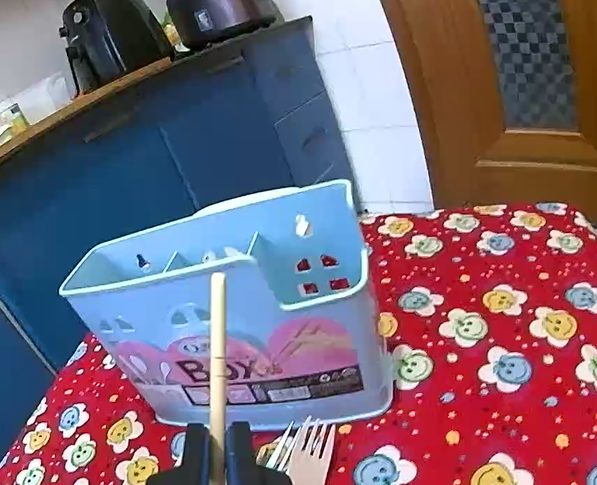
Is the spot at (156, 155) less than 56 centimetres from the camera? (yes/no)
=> no
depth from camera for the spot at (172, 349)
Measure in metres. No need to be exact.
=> Relative to the camera, the spot at (172, 349) sits at a depth of 0.25 metres.
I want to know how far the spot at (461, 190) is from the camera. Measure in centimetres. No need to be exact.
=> The distance from the camera to the spot at (461, 190) is 143 centimetres.
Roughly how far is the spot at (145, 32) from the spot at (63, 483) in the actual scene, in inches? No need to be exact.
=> The spot at (145, 32) and the spot at (63, 483) sit about 43 inches from each other.
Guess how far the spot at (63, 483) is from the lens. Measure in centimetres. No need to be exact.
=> The distance between the lens and the spot at (63, 483) is 28 centimetres.
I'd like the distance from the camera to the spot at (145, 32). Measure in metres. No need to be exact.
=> From the viewpoint of this photo, the spot at (145, 32) is 1.01 metres away.
